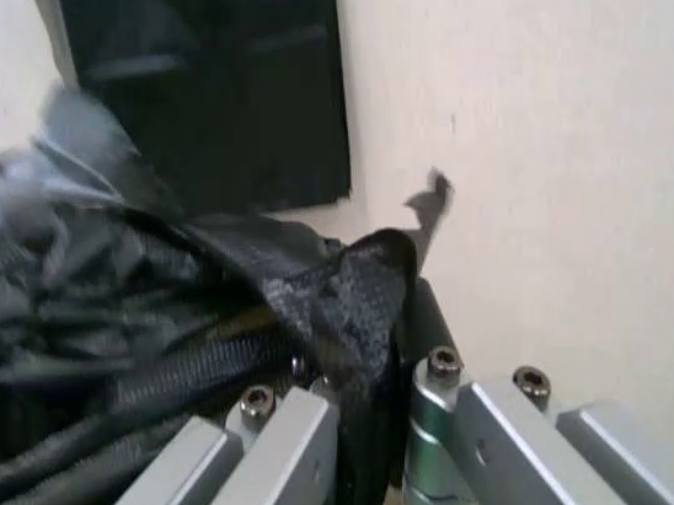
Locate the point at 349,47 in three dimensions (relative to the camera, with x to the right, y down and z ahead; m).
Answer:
(0.010, -0.129, 0.339)

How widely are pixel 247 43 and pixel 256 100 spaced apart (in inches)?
1.32

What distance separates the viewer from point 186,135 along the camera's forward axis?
33.4cm

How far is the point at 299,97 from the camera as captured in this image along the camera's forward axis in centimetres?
32.7

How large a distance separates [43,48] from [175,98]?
149 mm

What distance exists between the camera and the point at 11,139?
406 millimetres

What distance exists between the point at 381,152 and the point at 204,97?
0.521 ft

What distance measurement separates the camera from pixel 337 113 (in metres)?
0.33

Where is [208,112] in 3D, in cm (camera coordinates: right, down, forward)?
(-10.7, -8.7, 32.6)

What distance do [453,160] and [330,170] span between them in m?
0.11

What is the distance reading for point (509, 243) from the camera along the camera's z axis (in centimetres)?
38.6

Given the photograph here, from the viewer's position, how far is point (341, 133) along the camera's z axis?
342mm

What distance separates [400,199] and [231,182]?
0.16 metres

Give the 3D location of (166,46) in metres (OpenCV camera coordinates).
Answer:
(-0.132, -0.120, 0.302)

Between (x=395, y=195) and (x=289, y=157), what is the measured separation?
10.8 centimetres

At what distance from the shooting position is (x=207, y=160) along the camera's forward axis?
34.4 centimetres

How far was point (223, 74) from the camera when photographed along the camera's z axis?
12.33 inches

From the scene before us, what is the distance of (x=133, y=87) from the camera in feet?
1.03
